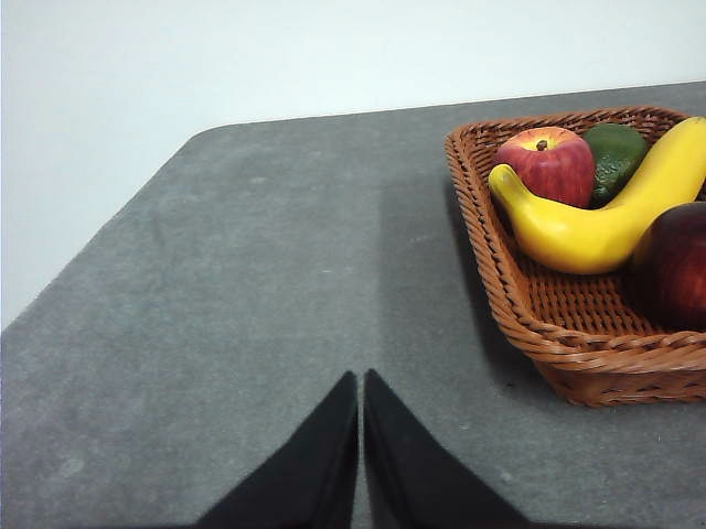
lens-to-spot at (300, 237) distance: 425 mm
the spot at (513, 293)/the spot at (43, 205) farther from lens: The spot at (43, 205)
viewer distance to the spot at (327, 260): 390 mm
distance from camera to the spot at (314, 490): 74 mm
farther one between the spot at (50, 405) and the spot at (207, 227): The spot at (207, 227)
